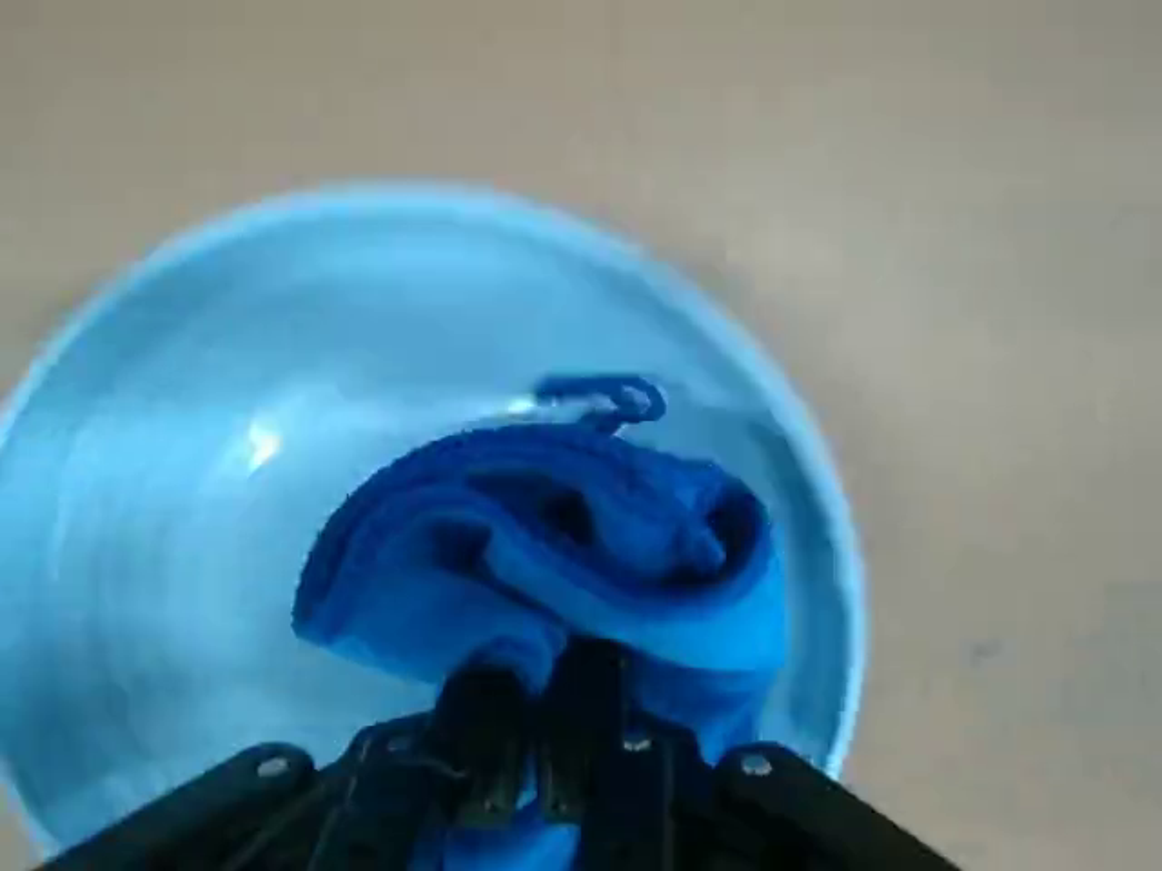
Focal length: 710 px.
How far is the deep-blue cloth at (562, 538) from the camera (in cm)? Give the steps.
Physical size ≈ 5.3 cm
Opposite edges: (524, 680), (594, 426)
Apparent size = √((594 - 524)² + (680 - 426)²) = 263 px
Distance from the camera = focal length × physical size / apparent size = 710 × 5.3 / 263 = 14.3 cm
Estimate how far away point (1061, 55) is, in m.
0.16
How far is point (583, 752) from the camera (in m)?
0.10
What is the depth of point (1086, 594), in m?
0.18
